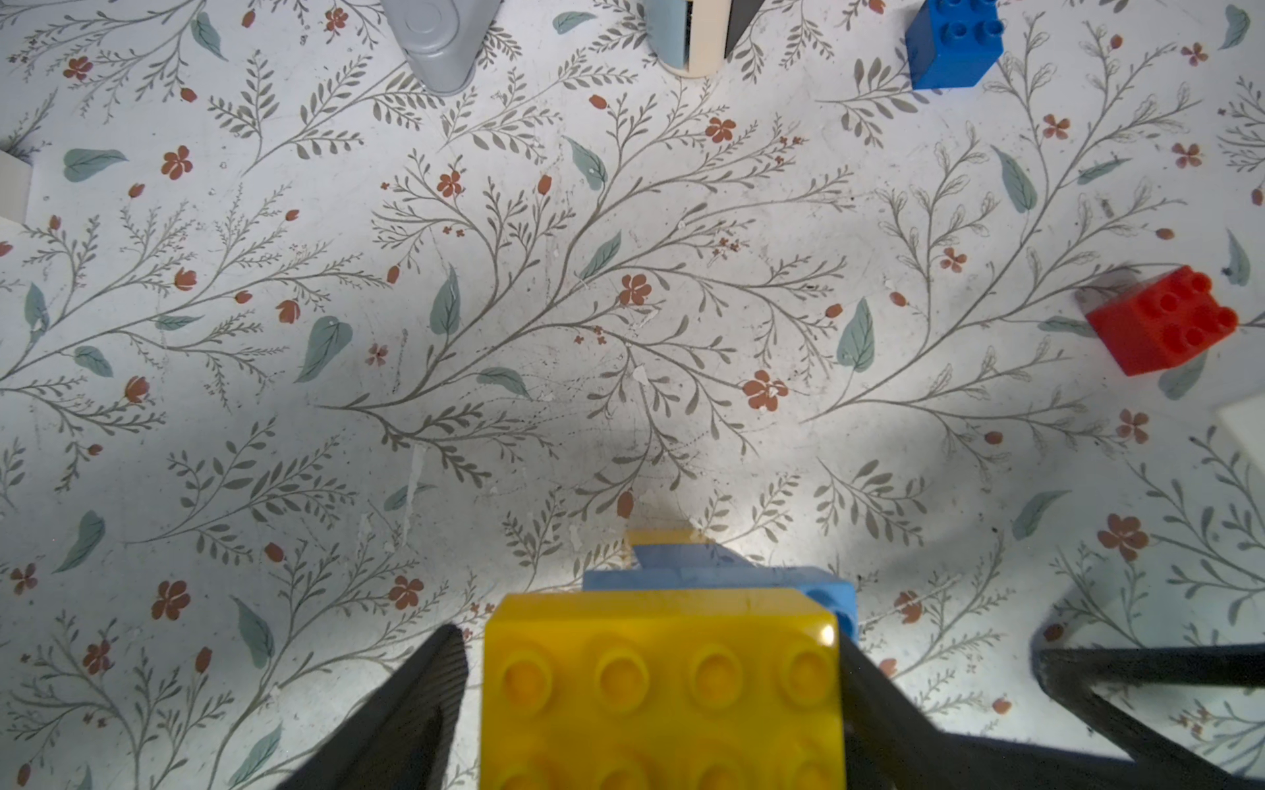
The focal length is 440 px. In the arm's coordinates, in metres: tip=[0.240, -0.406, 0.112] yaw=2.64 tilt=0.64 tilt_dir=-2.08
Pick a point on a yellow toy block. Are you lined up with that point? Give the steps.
Yellow toy block: at (660, 685)
Spot straight below the gripper: (632, 645)
Gap right in the picture ≈ 0.005 m
Gap up in the picture ≈ 0.002 m
Picture right, in the arm's axes = (cos(yaw), sin(yaw)) = (cos(2.64), sin(2.64)) = (-0.877, 0.481)
Picture up, in the arm's axes = (-sin(yaw), cos(yaw)) = (-0.481, -0.877)
Move = gap right × picture right + gap up × picture up = 0.005 × (-0.877, 0.481) + 0.002 × (-0.481, -0.877) = (-0.005, 0.001) m
New position = tip + move = (0.240, -0.406) + (-0.005, 0.001) = (0.235, -0.405) m
Distance to move = √((-0.005)² + 0.001²) = 0.005 m
Lined up (within 0.02 m)? 0.005 < 0.02, so yes
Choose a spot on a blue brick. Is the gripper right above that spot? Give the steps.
Blue brick: at (954, 41)
Spot straight below the gripper: (632, 645)
Gap right in the picture ≈ 0.151 m
Gap up in the picture ≈ 0.221 m
Picture right, in the arm's axes = (cos(yaw), sin(yaw)) = (cos(2.64), sin(2.64)) = (-0.877, 0.481)
Picture up, in the arm's axes = (-sin(yaw), cos(yaw)) = (-0.481, -0.877)
Move = gap right × picture right + gap up × picture up = 0.151 × (-0.877, 0.481) + 0.221 × (-0.481, -0.877) = (-0.239, -0.121) m
New position = tip + move = (0.240, -0.406) + (-0.239, -0.121) = (0.001, -0.527) m
Distance to move = √((-0.239)² + (-0.121)²) = 0.268 m
Lined up (within 0.02 m)? 0.268 ≥ 0.02, so no
